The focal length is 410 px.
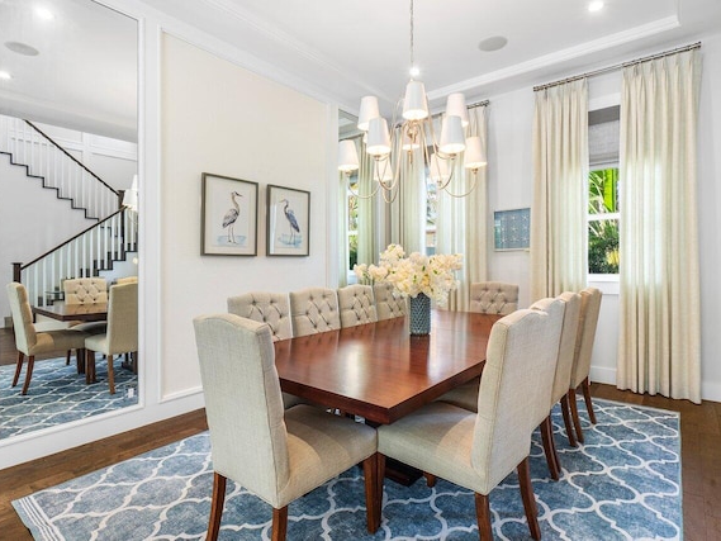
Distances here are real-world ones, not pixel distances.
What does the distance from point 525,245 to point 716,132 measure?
5.78 feet

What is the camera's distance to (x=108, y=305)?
2841mm

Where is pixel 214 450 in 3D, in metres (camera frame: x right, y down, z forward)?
(-0.56, 0.70, 1.59)

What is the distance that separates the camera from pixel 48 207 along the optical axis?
253 cm

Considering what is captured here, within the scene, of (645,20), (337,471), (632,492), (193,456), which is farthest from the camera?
(645,20)

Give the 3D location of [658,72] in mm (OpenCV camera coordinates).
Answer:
(2570, -1707, 3555)

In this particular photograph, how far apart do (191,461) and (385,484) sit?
3.79ft

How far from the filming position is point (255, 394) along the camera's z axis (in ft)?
4.43

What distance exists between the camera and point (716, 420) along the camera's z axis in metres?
3.03

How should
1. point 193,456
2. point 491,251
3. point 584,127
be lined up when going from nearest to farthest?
point 193,456
point 584,127
point 491,251

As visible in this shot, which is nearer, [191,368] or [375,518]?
[375,518]

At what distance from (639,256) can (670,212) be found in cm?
43

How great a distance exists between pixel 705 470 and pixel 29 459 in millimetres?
3884

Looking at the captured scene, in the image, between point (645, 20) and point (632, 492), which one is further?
point (645, 20)

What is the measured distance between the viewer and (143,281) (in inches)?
118

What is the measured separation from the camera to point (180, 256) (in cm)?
324

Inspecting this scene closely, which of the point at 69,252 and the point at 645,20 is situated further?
the point at 645,20

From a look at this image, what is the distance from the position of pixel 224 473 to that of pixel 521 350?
120 centimetres

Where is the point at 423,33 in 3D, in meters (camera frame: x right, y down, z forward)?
(0.53, -2.00, 3.46)

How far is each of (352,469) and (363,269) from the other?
45.8 inches

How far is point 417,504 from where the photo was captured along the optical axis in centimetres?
199

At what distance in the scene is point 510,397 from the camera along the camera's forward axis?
1.45 m

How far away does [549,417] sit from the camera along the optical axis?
2.14m
